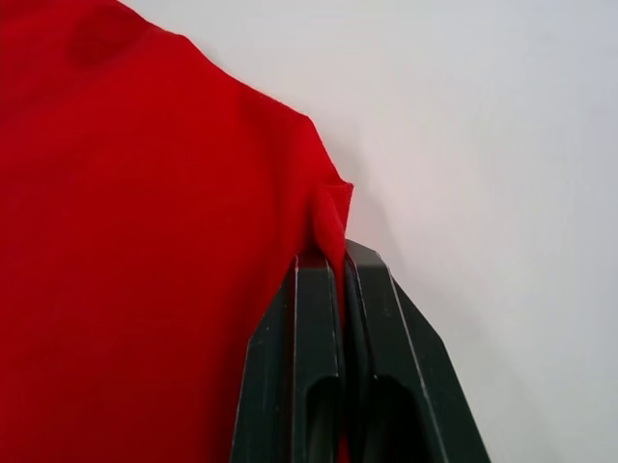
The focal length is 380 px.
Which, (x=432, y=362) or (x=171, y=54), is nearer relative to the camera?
(x=432, y=362)

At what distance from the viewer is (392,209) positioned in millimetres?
112

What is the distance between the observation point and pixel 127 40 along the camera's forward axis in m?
0.155

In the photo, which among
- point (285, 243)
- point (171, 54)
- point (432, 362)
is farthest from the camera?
point (171, 54)

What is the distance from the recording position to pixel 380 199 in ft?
0.373

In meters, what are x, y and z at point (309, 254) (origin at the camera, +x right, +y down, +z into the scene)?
(0.000, 0.005, 0.079)

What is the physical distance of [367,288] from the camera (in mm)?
67

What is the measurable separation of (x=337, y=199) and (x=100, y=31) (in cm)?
13.9

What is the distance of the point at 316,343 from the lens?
5.9 centimetres

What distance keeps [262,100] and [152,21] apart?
95 millimetres

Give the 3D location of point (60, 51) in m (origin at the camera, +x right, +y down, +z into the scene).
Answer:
(-0.105, -0.075, 0.158)

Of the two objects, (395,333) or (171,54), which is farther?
(171,54)

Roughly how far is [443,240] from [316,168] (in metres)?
0.042

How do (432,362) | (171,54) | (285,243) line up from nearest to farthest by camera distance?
(432,362)
(285,243)
(171,54)

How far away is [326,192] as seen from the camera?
9.8 cm

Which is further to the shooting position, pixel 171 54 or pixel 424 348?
pixel 171 54

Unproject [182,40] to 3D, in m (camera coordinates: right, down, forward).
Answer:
(-0.051, -0.076, 0.152)

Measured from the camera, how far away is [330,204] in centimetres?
9.3

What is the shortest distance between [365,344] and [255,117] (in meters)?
0.089

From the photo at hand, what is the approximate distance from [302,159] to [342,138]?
0.95 inches

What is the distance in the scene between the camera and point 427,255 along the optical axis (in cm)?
10.7

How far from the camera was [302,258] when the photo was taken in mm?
76
